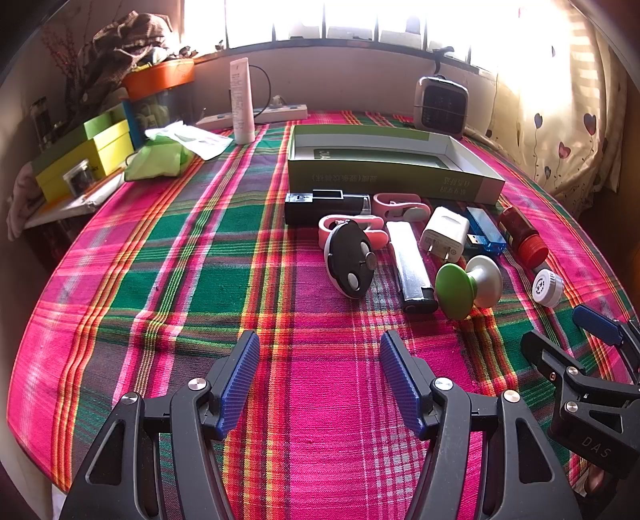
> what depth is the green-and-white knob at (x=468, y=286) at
112 mm
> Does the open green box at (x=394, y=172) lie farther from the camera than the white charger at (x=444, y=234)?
yep
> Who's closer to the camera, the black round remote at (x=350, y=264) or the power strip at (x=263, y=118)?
the black round remote
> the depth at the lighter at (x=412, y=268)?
149 mm
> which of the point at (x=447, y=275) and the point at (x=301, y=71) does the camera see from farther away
the point at (x=301, y=71)
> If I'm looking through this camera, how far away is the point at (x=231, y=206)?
216 mm
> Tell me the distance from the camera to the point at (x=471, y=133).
476 mm
